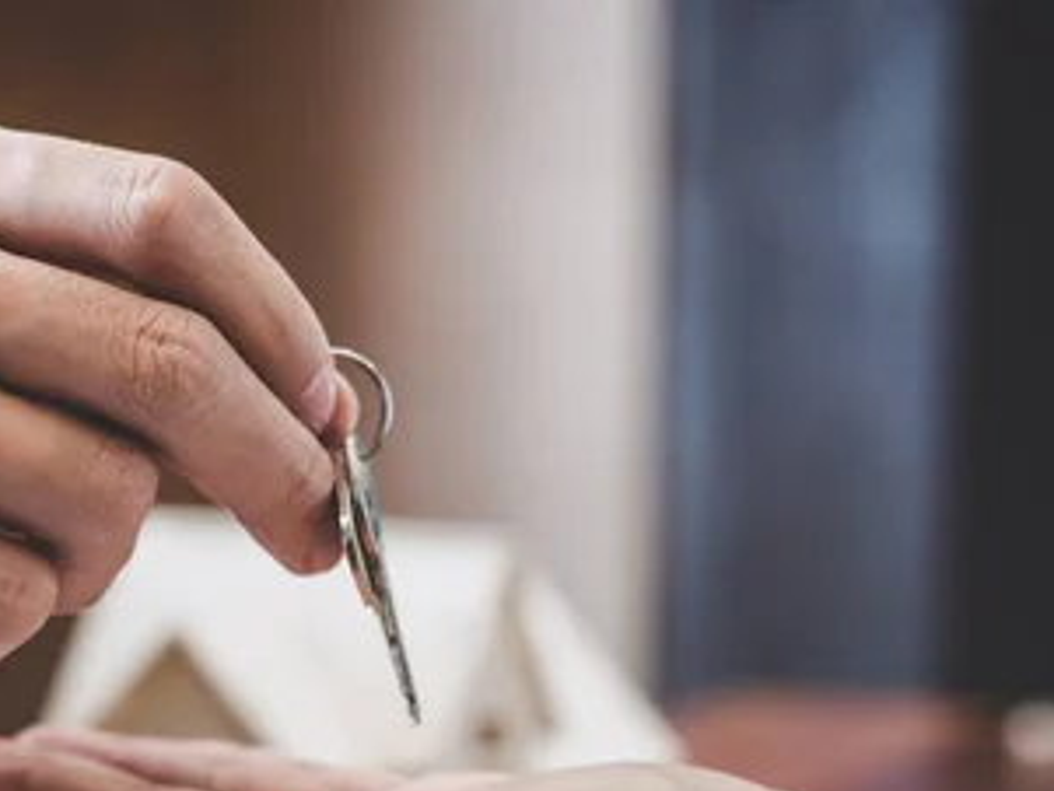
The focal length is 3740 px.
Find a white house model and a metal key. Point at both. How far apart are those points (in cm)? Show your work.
White house model: pixel (323, 712), depth ≈ 89.3 cm
Metal key: pixel (369, 523), depth ≈ 61.1 cm
Gap in the image plane ≈ 3.3 cm
Depth gap = 89.3 - 61.1 = 28.2 cm
Straight-line distance = sqrt(gap in the image plane^2 + depth gap^2) = sqrt(3.3^2 + 28.2^2) = 28.4 cm
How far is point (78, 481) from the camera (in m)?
0.588
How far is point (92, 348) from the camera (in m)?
0.583
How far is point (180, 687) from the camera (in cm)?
91.2
